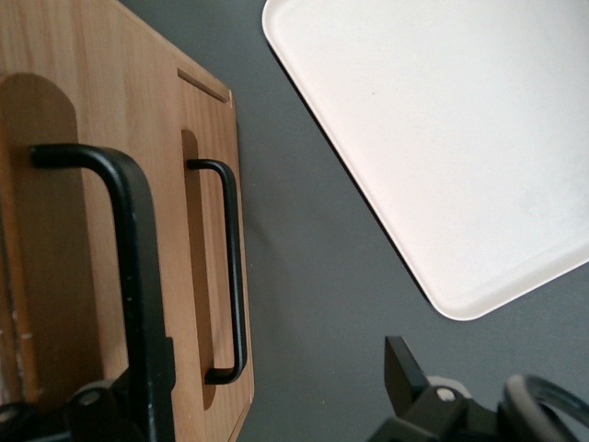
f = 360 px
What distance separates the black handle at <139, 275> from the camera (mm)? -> 109
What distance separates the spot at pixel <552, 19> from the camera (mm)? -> 321
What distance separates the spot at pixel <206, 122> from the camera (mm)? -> 291
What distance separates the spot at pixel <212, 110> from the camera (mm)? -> 305
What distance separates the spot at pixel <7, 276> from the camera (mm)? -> 109
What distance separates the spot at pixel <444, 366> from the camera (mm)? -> 375
